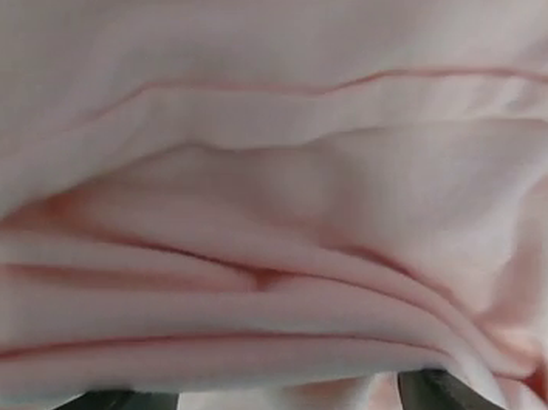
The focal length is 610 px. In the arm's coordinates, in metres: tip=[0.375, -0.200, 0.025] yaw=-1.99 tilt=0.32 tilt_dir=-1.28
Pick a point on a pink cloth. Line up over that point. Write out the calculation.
Pink cloth: at (257, 160)
Going straight down, the gripper lands at: (284, 350)
Error right in the image ≈ -0.005 m
Error up in the image ≈ 0.051 m
Image right, in the arm's axes = (cos(yaw), sin(yaw)) = (cos(-1.99), sin(-1.99)) = (-0.407, -0.913)
Image up, in the arm's axes = (-sin(yaw), cos(yaw)) = (0.913, -0.407)
Move = error right × image right + error up × image up = -0.005 × (-0.407, -0.913) + 0.051 × (0.913, -0.407) = (0.049, -0.016) m
Goal = tip + move = (0.375, -0.200) + (0.049, -0.016) = (0.424, -0.216) m
Length of the move = √(0.049² + (-0.016)²) = 0.052 m
Lined up before the move (within 0.02 m)? 0.052 ≥ 0.02, so no
